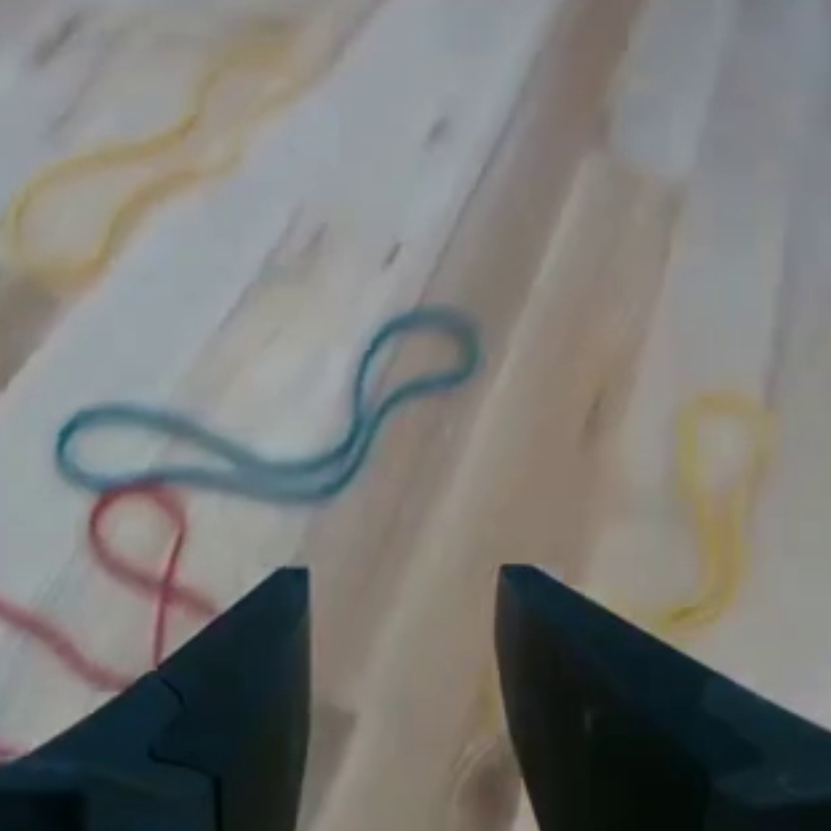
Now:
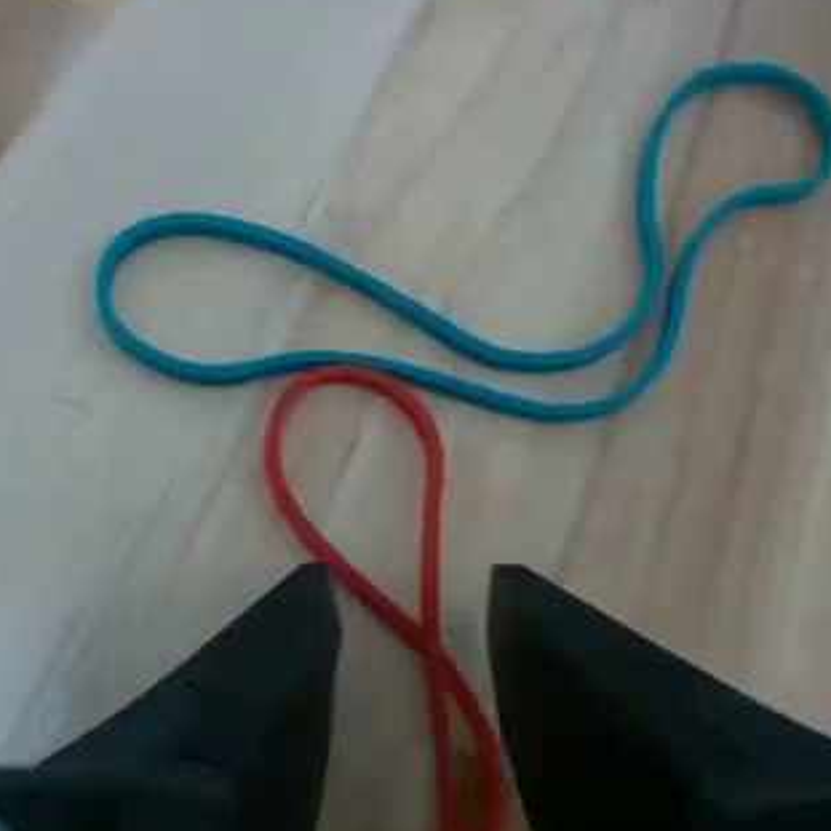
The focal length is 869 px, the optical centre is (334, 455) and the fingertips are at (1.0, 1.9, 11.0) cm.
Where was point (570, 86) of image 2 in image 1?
[326, 327]
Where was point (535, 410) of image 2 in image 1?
[281, 495]
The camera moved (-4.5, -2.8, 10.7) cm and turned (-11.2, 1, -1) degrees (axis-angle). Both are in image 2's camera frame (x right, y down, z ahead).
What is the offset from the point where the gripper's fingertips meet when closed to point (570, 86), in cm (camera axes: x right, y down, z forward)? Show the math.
Same point in image 1: (326, 327)
Lens distortion: small
Without the rotation = (326, 327) rotated by (11.2, -1, 1) degrees = (314, 146)
Disparity in x = 314 − 570 = -256 px
Pixels from centre = 314 − 334 = -20 px
Depth = (focal length × move right − pixels from centre × move ahead) / disparity = (869 × (-4.5) − (-20) × 10.7) / (-256) = (-3910.5 − (-214)) / (-256) = -3696.5 / (-256) = 14.4 cm
Right of the camera = (x − centre x) × depth / focal length = (570 − 334) × 14.4 / 869 = 3.9 cm
Down from the camera = (y − centre y) × depth / focal length = (86 − 455) × 14.4 / 869 = -6.1 cm
Offset = (right, down, depth) − fingertips = (3.9, -6.1, 14.4) − (1.0, 1.9, 11.0) = (2.9, -8.0, 3.4) cm
Between the fingers? no
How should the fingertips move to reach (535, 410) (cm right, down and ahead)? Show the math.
Same point in image 1: (281, 495)
Lens distortion: small
Without the rotation = (281, 495) rotated by (11.2, -1, 1) degrees = (266, 323)
Disparity in x = 266 − 535 = -269 px
Pixels from centre = 266 − 334 = -68 px
Depth = (focal length × move right − pixels from centre × move ahead) / disparity = (869 × (-4.5) − (-68) × 10.7) / (-269) = (-3910.5 − (-727.6)) / (-269) = -3182.9 / (-269) = 11.8 cm
Right of the camera = (x − centre x) × depth / focal length = (535 − 334) × 11.8 / 869 = 2.7 cm
Down from the camera = (y − centre y) × depth / focal length = (410 − 455) × 11.8 / 869 = -0.6 cm
Offset = (right, down, depth) − fingertips = (2.7, -0.6, 11.8) − (1.0, 1.9, 11.0) = (1.7, -2.5, 0.8) cm
Between the fingers? no
